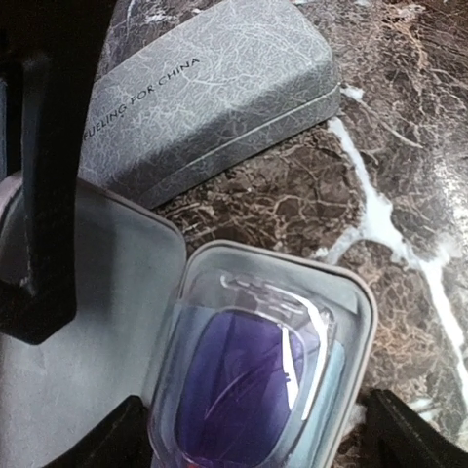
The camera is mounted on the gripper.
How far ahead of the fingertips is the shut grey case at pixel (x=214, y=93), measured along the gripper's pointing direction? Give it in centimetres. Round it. About 6 cm.
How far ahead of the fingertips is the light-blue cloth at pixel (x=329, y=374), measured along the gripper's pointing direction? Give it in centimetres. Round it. About 1 cm.
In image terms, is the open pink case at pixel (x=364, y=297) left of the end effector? no
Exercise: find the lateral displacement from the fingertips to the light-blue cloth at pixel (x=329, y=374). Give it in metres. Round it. Something like 0.02 m to the right.
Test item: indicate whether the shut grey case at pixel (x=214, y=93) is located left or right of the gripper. Pretty sure it's left.
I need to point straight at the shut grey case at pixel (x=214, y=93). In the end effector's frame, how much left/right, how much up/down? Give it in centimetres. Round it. It's 2 cm to the left and 9 cm up.
